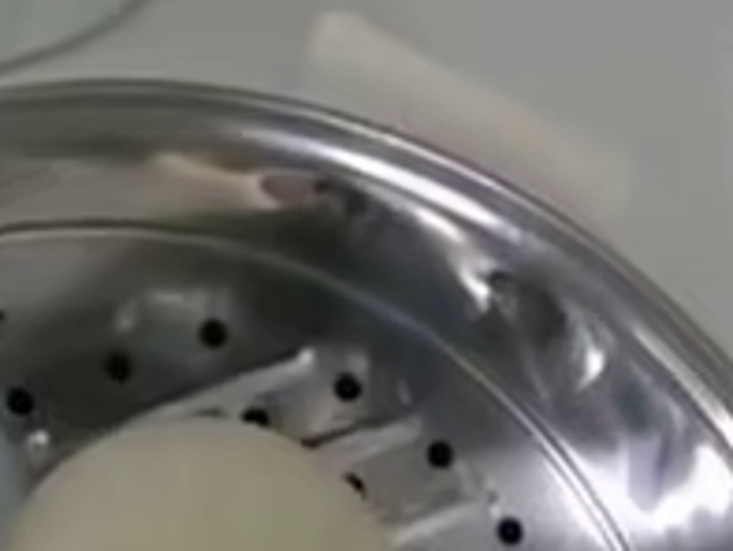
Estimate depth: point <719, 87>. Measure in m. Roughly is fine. Roughly 0.56 metres from the viewpoint.
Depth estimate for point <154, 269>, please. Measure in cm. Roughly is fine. Roughly 29 centimetres from the viewpoint.
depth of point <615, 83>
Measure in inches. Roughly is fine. Depth: 21 inches.
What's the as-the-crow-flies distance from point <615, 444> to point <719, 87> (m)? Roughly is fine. It's about 0.31 metres.
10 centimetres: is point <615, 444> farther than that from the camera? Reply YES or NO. YES.
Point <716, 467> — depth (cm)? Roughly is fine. Around 25 centimetres.
